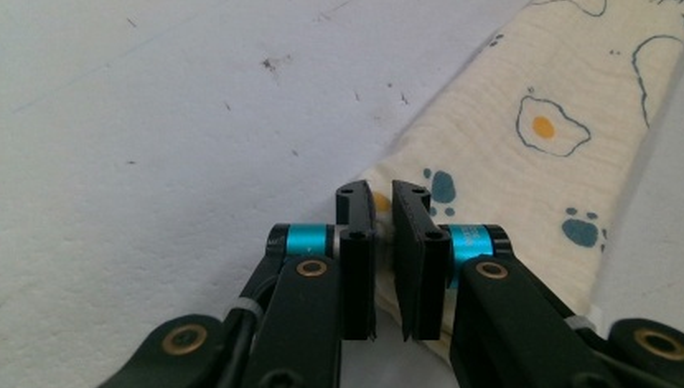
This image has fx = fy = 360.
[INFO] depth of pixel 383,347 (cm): 11
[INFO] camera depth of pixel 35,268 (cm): 10
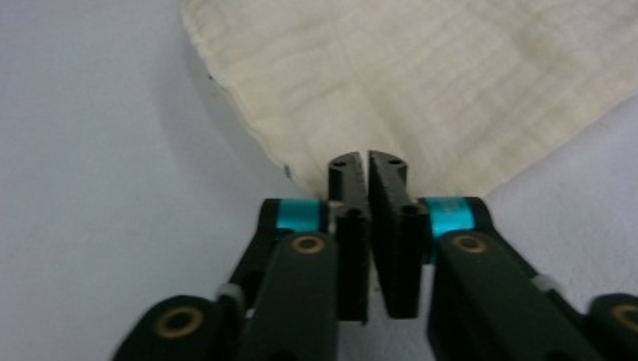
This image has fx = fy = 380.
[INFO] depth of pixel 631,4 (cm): 14
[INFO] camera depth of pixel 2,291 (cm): 11
